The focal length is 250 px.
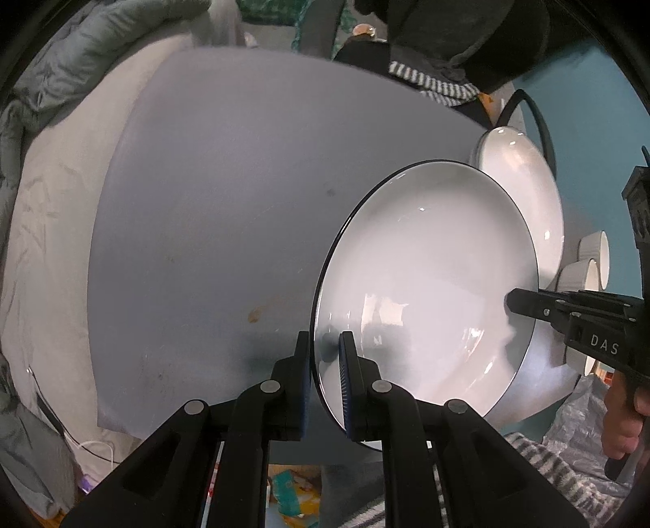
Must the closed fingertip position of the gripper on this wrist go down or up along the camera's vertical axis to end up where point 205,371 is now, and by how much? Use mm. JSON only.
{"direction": "down", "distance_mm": 39}

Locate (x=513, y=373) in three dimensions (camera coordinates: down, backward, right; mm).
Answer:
(75, -134, 143)

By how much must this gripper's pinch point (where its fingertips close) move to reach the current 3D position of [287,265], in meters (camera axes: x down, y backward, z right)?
(-0.041, -0.039, -0.025)

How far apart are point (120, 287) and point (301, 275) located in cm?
14.2

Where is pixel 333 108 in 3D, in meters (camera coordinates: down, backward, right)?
(-0.134, -0.170, 0.008)

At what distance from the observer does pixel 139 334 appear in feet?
0.481

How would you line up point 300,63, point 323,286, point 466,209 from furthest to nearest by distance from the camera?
point 300,63, point 466,209, point 323,286

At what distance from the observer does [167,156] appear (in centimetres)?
14.4

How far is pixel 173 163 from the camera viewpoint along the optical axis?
14.6cm

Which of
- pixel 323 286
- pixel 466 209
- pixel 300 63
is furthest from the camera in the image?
pixel 300 63

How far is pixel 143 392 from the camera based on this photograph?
14.7cm

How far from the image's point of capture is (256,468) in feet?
0.146

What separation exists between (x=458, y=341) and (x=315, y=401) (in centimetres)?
11.7

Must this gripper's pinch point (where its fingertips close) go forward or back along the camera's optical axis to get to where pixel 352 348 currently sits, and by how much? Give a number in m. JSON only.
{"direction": "back", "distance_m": 0.026}

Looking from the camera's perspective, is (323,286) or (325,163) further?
(325,163)

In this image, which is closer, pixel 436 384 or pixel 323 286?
pixel 323 286

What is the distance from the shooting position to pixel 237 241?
0.161 metres

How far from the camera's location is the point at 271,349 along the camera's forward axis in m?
0.170

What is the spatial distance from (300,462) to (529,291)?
9.31 inches

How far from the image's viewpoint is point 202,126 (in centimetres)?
14.8

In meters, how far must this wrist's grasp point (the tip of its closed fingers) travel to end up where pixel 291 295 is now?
0.050

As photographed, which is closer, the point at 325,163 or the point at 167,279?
the point at 167,279

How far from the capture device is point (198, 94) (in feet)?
0.473

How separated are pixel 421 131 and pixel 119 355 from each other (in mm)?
326

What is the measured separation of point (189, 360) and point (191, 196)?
11.9 cm

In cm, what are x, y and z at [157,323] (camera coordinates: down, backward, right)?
(3.7, -15.0, -12.2)

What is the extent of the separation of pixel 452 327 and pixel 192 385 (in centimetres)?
19.5
